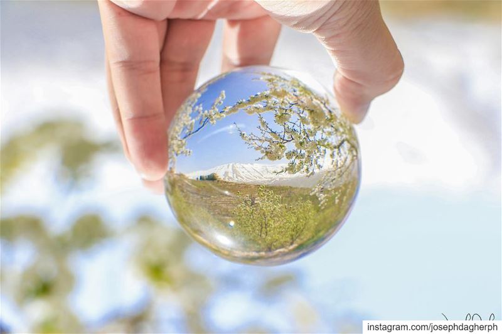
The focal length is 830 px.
Side to side, the width of the crystal sphere at column 262, row 166 is about 80 millimetres.
